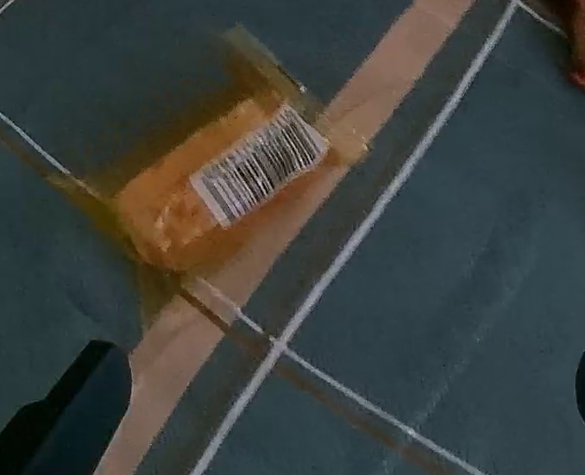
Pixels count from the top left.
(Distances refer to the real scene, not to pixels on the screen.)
What is the direct line distance between point 483,385 and point 292,242? Answer in a sentence.

Taking depth into account, point 483,385 and point 292,242 are 9.6 cm apart.

distance from camera to point 429,81? Answer in a sentence.

Point 429,81 has a depth from the camera of 23.7 cm.

Give me the depth of point 379,469. Answer in a sentence.

From where the picture was taken, point 379,469 is about 18.5 cm away.

Estimate the camera's range to point 182,446. Answer in a sentence.

The estimated depth of point 182,446 from the camera is 18.7 cm.

